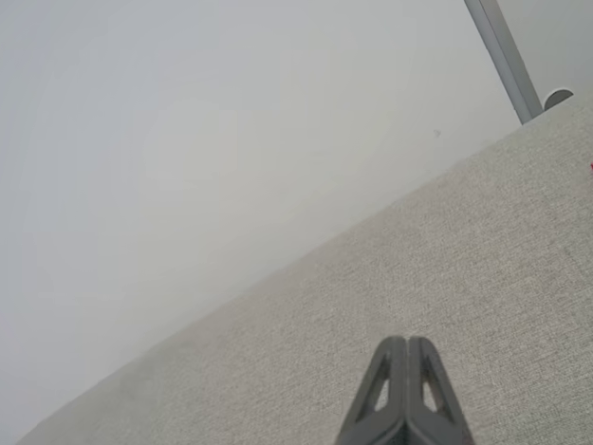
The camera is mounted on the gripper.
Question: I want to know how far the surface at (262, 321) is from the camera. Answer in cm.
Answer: 39.0

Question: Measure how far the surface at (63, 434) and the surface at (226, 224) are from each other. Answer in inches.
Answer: 12.3

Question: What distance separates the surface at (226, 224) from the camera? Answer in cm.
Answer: 69.6

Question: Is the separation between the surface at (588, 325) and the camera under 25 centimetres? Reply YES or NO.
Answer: YES

